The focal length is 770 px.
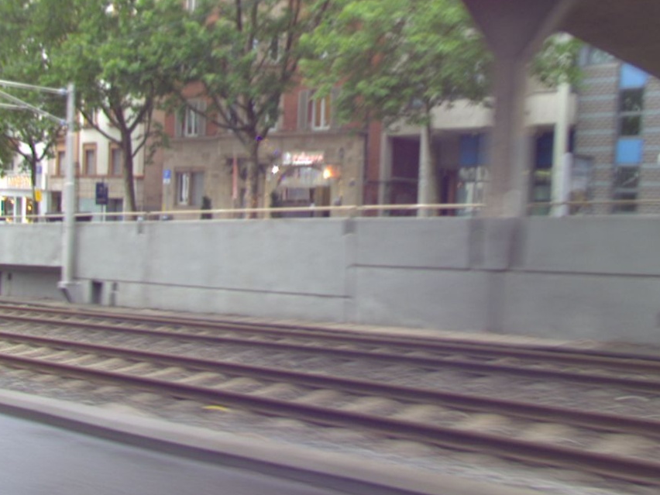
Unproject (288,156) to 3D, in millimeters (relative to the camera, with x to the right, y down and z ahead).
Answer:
(-2143, -4441, 38790)

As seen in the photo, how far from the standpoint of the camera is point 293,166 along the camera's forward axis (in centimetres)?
3843

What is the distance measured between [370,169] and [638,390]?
2863cm

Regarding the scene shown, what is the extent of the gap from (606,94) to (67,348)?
22922 mm

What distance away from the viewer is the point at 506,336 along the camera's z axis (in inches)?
509

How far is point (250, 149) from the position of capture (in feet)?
109

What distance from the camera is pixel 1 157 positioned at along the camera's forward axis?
49.9 m

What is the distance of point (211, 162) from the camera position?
42733 mm

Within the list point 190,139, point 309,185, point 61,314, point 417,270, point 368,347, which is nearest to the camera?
point 368,347

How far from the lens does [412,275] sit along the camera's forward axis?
13.9 m

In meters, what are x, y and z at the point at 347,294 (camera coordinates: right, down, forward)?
(0.31, 0.87, 14.82)

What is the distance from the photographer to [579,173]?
21.4 meters

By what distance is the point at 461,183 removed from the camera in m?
35.4

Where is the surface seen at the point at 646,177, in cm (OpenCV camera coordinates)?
(1129, -242, 2853)

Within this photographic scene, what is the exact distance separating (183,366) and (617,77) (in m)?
23.8

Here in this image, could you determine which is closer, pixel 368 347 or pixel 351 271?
pixel 368 347

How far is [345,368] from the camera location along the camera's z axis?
35.3 ft

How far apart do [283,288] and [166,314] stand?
3.86m

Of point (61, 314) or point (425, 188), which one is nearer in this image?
point (61, 314)

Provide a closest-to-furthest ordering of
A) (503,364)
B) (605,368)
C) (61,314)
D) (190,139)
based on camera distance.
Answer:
(605,368)
(503,364)
(61,314)
(190,139)

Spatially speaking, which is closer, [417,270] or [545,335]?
[545,335]

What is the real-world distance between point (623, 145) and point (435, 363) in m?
20.8

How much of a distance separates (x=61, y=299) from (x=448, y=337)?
11.7 metres
